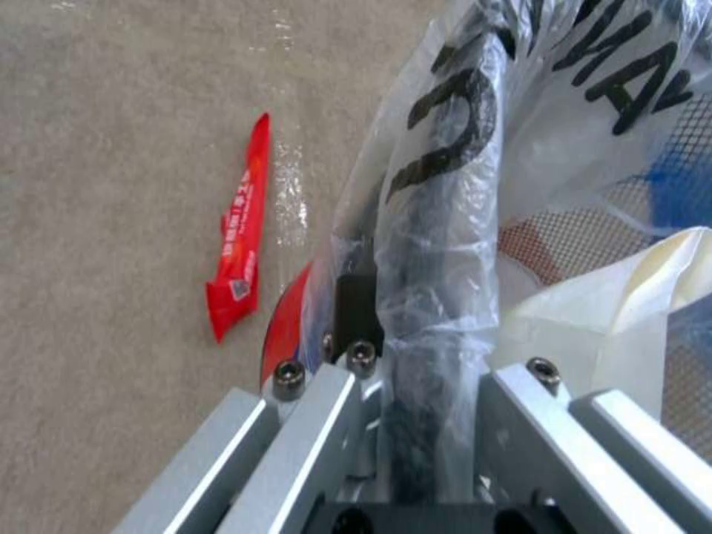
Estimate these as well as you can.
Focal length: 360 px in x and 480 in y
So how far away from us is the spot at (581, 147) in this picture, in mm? 154 millimetres, roughly.
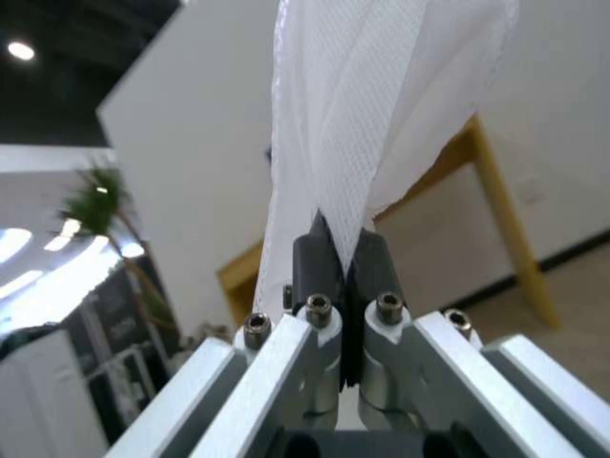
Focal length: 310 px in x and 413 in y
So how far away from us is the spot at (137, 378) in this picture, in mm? 2658 millimetres, roughly.
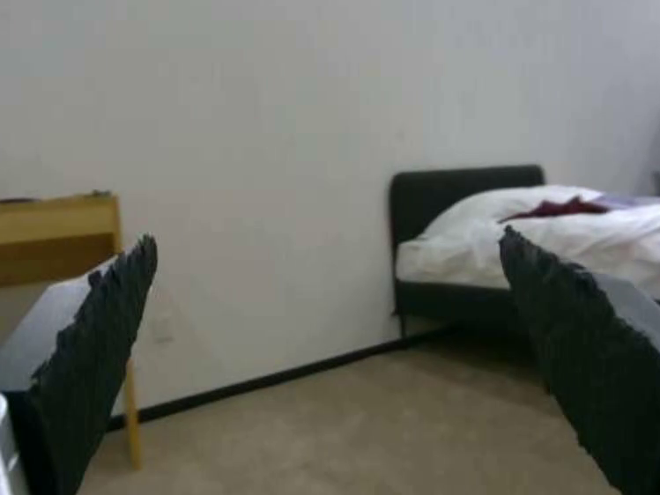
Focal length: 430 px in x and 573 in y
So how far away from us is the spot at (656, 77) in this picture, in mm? 4157 millimetres, roughly.
